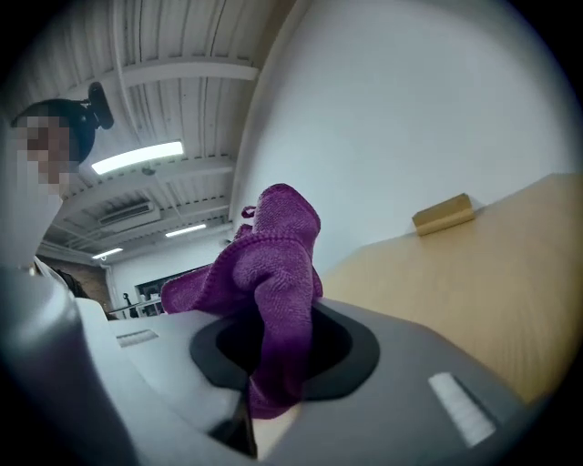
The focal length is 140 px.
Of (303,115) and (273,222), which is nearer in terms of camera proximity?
(273,222)

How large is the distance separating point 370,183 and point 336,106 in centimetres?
50.7

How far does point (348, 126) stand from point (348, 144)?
10.0 cm

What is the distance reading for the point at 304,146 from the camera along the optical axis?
95.7 centimetres

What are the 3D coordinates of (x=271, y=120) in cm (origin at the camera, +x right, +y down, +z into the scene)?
(-18.1, -108.9, 118.2)

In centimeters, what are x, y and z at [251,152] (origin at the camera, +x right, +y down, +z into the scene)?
(-51.4, -103.2, 170.4)

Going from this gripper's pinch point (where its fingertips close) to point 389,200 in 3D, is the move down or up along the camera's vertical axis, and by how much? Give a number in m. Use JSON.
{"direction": "up", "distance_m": 0.189}

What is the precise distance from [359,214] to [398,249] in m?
0.366

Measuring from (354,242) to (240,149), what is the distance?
1.958m

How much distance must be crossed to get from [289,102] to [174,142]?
4.078 feet

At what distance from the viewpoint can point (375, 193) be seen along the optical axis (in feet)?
2.095

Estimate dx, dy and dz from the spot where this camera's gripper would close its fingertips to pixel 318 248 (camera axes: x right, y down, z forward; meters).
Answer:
(0.245, 0.111, 1.027)

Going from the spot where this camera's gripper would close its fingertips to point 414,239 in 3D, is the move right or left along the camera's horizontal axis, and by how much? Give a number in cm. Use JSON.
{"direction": "right", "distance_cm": 48.1}

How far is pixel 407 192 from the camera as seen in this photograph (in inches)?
19.86

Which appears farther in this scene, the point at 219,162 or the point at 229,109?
the point at 219,162

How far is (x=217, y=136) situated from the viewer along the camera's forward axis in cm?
178.9

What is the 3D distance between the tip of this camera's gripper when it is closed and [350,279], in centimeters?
37.5

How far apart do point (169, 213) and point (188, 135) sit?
2.287 m

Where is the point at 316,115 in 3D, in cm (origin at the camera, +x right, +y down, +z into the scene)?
(18.1, -76.9, 77.5)

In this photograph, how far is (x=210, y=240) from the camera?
144.87 inches

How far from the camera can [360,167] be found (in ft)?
2.190

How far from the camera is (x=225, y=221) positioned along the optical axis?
396.6cm

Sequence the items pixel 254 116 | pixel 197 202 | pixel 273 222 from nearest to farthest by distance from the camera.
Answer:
pixel 273 222, pixel 254 116, pixel 197 202

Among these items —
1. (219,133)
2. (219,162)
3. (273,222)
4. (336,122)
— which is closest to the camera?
(273,222)

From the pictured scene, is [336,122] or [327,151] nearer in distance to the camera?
[336,122]

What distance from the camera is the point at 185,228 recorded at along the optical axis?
3347 mm

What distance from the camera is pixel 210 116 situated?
141.9 cm
